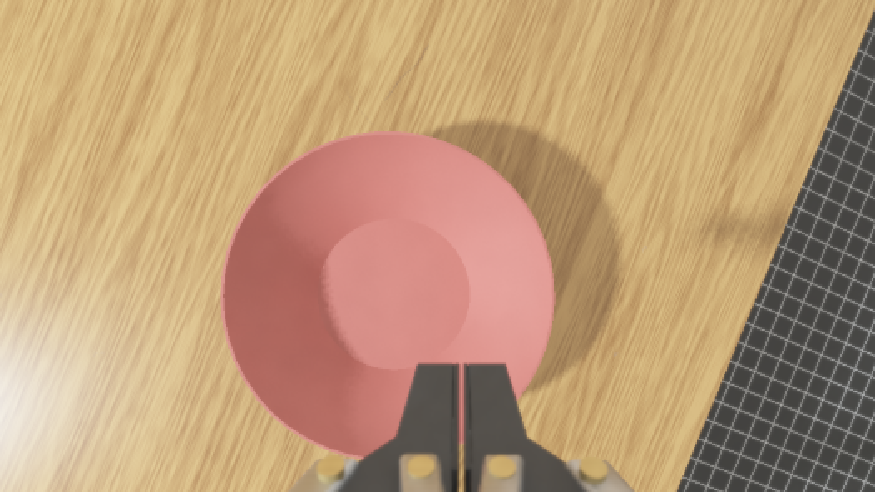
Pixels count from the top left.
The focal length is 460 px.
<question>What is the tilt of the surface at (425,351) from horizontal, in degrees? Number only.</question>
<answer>1</answer>
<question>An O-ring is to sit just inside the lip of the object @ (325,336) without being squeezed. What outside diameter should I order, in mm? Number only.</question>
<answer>129</answer>
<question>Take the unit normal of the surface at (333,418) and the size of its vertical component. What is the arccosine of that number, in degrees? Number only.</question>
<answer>44</answer>
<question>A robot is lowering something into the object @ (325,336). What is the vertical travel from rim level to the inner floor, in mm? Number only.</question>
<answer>28</answer>
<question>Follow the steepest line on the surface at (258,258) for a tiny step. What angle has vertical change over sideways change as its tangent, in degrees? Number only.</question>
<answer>44</answer>
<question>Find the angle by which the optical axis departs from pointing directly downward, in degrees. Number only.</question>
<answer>5</answer>
